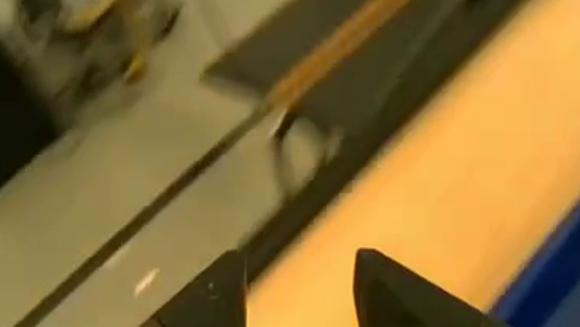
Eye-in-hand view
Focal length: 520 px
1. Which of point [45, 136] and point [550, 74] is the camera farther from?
Seen from the camera, of point [45, 136] and point [550, 74] the further one is point [45, 136].
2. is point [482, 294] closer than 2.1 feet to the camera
Yes
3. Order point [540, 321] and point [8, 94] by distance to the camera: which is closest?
Measured from the camera, the closer of point [540, 321] and point [8, 94] is point [540, 321].
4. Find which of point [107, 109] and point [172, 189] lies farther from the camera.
For point [107, 109] versus point [172, 189], the deeper object is point [107, 109].
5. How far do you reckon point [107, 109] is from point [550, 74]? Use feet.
The vector from point [107, 109] to point [550, 74] has a length of 7.1 feet.
